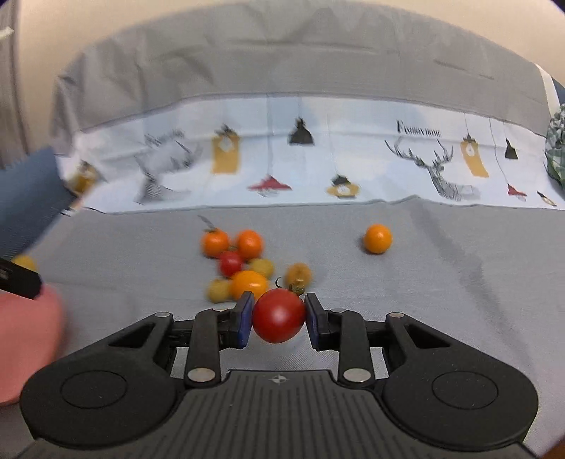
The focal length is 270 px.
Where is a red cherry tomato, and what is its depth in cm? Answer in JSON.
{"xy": [279, 313], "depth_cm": 12.4}
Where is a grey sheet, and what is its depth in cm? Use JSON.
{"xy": [477, 273], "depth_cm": 27.3}
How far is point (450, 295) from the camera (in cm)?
25.4
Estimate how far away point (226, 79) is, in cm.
49.6
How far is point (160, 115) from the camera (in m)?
0.52
